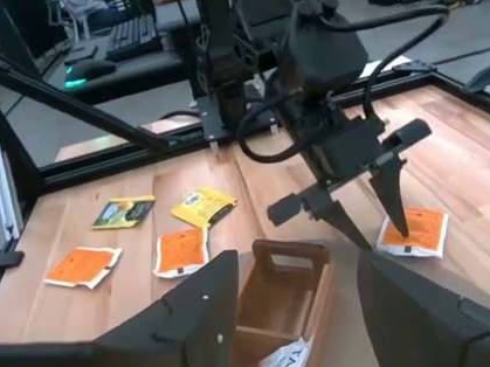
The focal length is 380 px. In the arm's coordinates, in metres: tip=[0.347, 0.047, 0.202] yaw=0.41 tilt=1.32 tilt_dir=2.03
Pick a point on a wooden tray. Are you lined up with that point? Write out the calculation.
Wooden tray: at (287, 292)
Going straight down, the gripper lands: below the image
Error right in the image ~ -0.032 m
Error up in the image ~ 0.169 m
Image right, in the arm's axes = (cos(yaw), sin(yaw)) = (cos(0.41), sin(0.41)) = (0.917, 0.399)
Image up, in the arm's axes = (-sin(yaw), cos(yaw)) = (-0.399, 0.917)
Move = error right * image right + error up * image up = -0.032 * (0.917, 0.399) + 0.169 * (-0.399, 0.917) = (-0.097, 0.142) m
Goal = tip + move = (0.347, 0.047) + (-0.097, 0.142) = (0.250, 0.189) m
Length of the move = sqrt((-0.097)**2 + 0.142**2) = 0.172 m
Lined up (within 0.02 m)? 0.172 >= 0.02, so no
